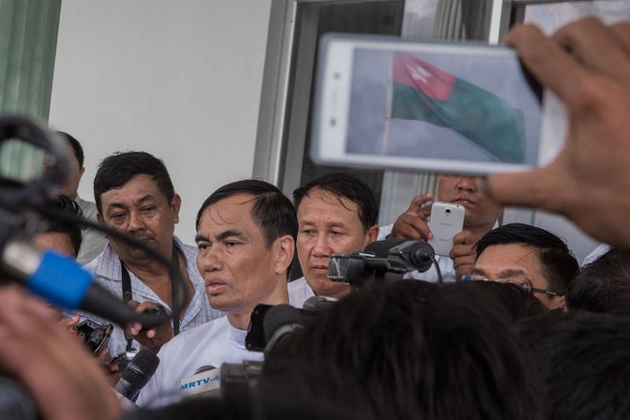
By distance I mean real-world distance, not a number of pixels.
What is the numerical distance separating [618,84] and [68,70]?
17.2ft

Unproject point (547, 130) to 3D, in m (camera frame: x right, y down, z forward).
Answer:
(0.21, -0.07, 0.90)

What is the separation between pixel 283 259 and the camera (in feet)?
12.6

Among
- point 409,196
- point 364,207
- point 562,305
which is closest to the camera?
point 562,305

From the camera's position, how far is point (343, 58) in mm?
958

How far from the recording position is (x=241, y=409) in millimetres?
683

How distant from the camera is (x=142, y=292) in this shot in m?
4.43

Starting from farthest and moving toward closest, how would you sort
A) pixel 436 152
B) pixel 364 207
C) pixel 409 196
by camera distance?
1. pixel 409 196
2. pixel 364 207
3. pixel 436 152

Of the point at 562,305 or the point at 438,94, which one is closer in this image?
the point at 438,94

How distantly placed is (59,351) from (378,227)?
3574mm

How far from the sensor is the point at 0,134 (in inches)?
25.9

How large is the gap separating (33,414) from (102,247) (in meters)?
4.85

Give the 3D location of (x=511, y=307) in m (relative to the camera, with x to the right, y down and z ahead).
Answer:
(0.46, 0.23, 2.26)

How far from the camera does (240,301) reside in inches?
141

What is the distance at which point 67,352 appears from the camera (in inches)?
24.6

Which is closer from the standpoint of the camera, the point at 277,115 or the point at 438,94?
the point at 438,94

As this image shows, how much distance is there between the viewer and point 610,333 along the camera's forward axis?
1.38 meters

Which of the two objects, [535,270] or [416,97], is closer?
[416,97]

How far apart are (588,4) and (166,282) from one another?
246cm

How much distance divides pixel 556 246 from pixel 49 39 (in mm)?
3324

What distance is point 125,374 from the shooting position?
2882 mm

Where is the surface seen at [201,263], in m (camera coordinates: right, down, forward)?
(-0.44, 0.21, 3.80)

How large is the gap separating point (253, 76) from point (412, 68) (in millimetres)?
4894
